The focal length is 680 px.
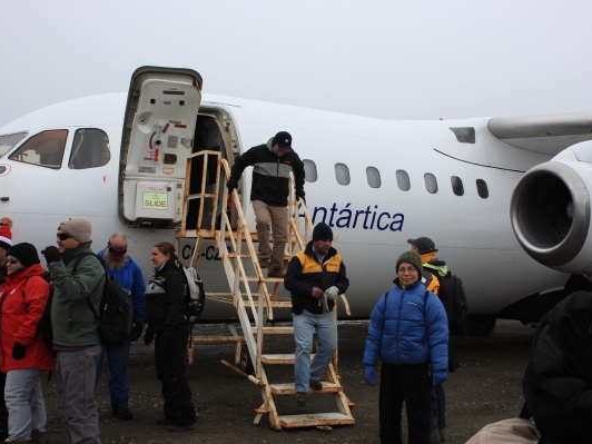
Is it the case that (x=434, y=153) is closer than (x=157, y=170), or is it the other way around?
(x=157, y=170)

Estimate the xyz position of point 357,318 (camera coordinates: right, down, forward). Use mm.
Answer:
(968, 1517, 10653)

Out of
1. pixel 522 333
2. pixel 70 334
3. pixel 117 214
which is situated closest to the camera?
pixel 70 334

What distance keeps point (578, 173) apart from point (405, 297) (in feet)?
15.1

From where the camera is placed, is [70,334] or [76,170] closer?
[70,334]

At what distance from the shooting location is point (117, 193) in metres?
7.80

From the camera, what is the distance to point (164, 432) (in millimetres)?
6096

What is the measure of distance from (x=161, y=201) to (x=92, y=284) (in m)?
2.89

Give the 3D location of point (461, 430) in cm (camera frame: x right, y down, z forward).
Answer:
(160, 201, 658)

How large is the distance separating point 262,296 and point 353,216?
2698 millimetres

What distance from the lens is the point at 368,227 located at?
9200 mm

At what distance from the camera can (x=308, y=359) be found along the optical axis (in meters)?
6.43

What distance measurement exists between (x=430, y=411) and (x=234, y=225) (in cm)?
361

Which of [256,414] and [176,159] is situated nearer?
[256,414]

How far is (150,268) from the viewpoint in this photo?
802 centimetres

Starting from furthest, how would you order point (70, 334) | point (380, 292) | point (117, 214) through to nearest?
point (380, 292)
point (117, 214)
point (70, 334)

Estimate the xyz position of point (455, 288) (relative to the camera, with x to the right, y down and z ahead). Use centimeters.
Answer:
(146, 61, 621)

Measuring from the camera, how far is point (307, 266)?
652 cm

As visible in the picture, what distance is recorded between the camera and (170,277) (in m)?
6.20

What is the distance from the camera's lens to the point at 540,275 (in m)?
11.1

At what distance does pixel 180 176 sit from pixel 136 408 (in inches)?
105

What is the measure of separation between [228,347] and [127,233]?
437cm

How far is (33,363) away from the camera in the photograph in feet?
16.9
